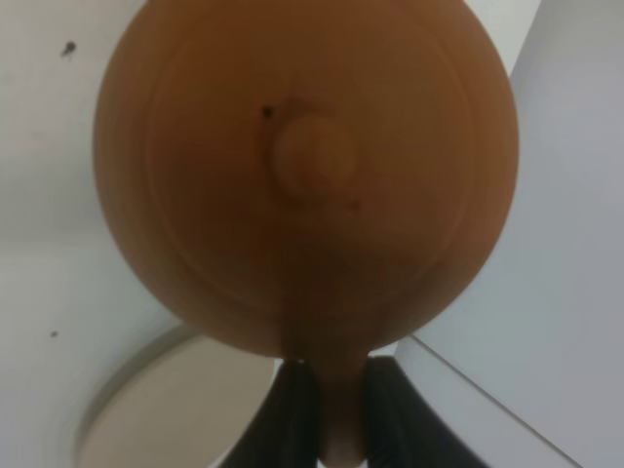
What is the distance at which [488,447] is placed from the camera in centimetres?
49.2

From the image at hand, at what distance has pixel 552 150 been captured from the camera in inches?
15.96

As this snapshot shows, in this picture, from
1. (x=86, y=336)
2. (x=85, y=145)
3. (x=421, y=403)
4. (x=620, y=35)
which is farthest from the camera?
(x=620, y=35)

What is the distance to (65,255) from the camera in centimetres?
20.3

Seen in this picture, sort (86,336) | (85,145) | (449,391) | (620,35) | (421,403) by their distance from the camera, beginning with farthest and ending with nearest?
(449,391) > (620,35) > (86,336) > (85,145) > (421,403)

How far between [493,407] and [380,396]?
422 millimetres

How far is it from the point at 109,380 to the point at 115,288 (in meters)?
0.05

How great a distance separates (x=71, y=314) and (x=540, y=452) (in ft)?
1.25

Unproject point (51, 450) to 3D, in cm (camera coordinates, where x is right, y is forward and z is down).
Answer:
(-10.7, 24.6, 8.8)

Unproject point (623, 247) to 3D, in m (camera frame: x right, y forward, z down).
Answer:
(0.204, 0.387, 0.006)

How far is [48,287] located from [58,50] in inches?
3.22

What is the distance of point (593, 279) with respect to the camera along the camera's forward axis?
404 millimetres

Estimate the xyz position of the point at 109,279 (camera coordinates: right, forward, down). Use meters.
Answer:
(-0.076, 0.223, 0.016)

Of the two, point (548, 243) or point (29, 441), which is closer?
point (29, 441)

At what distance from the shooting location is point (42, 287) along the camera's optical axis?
0.20m

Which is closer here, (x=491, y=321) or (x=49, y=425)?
(x=49, y=425)

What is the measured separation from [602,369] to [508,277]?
89 millimetres

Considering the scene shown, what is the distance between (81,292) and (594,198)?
32.6 centimetres

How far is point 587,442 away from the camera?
429 mm

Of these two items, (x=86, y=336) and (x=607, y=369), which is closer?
(x=86, y=336)

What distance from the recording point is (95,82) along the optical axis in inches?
7.05

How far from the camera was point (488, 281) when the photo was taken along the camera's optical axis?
1.523 feet

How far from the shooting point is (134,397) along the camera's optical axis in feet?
0.85
